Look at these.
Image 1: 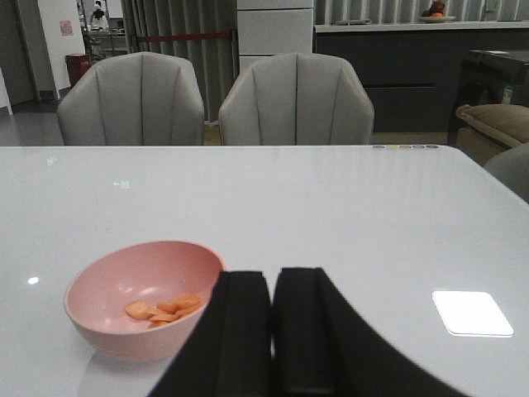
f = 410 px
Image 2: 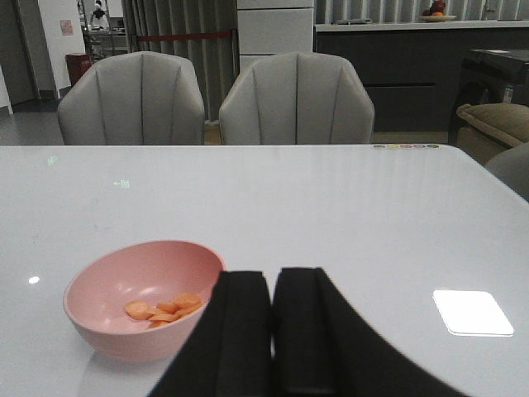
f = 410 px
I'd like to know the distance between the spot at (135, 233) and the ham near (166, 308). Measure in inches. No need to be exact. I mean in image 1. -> 8
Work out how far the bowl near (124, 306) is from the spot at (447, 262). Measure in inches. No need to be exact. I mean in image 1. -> 14
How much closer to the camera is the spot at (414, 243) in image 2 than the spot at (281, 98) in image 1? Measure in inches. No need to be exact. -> 30
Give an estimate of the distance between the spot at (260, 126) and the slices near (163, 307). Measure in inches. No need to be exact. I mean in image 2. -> 38
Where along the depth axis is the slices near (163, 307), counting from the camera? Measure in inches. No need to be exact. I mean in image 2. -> 15
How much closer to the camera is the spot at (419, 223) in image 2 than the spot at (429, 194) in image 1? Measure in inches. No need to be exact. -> 3
